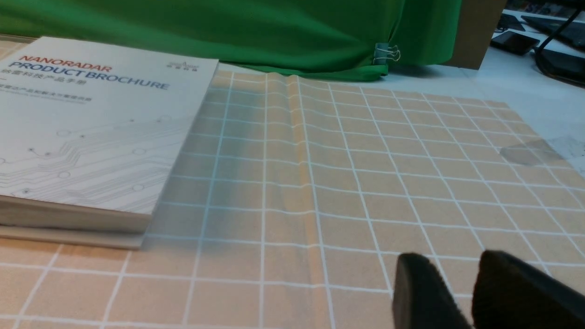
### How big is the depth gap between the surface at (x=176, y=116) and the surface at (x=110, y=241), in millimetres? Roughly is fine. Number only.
72

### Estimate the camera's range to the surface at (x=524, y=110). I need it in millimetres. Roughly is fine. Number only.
511

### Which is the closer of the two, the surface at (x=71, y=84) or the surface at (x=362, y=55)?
surface at (x=71, y=84)

